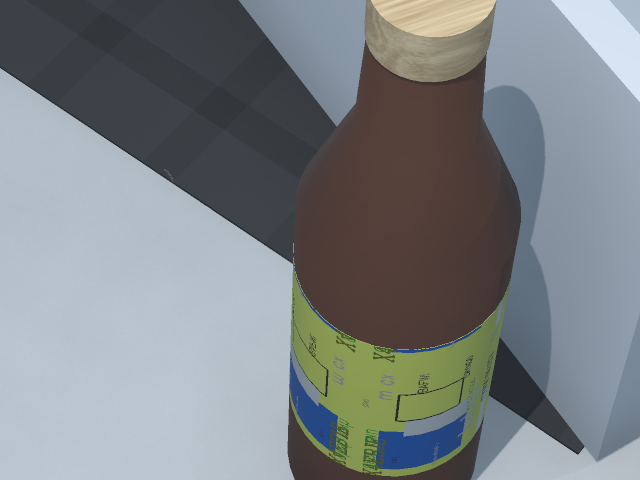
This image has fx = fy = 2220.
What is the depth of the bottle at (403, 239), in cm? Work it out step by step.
Physical size ≈ 5.8 cm
Endpoints: (294, 236), (516, 243)
Apparent size = √((516 - 294)² + (243 - 236)²) = 222 px
Depth = focal length · physical size / apparent size = 2220 · 5.8 / 222 = 58.0 cm
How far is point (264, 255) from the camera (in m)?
0.741
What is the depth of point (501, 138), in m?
0.652
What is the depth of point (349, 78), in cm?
73.7
